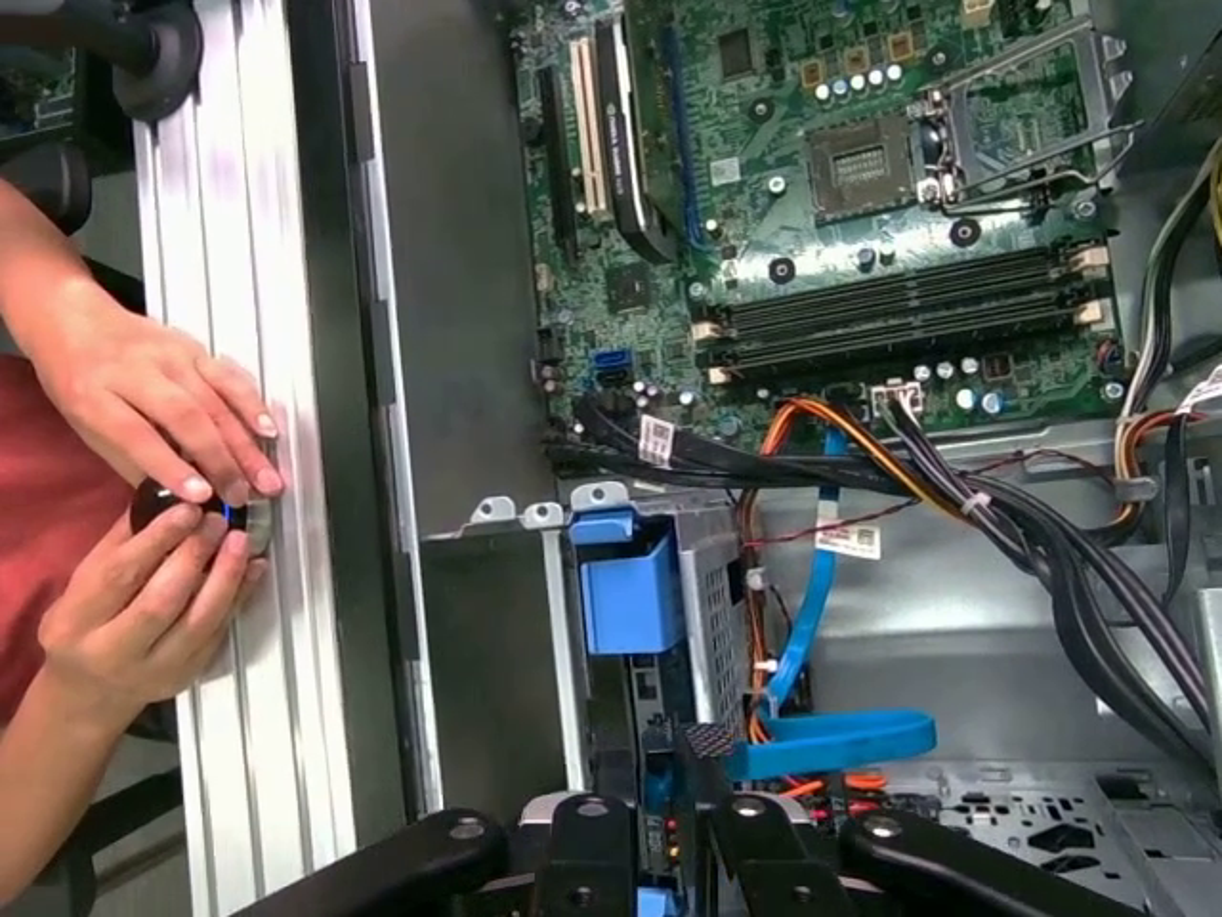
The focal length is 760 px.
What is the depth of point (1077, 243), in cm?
28.9
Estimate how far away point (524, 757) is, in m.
0.305
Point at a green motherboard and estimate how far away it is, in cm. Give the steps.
Position in the image: (795, 262)
Edges: (533, 232), (1093, 193)
Apparent size = √((1093 − 533)² + (232 − 193)²) = 561 px
Real size ≈ 24.4 cm
Distance = focal length × real size ÷ apparent size = 760 × 24.4 ÷ 561 = 33.1 cm
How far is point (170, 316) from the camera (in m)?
0.498
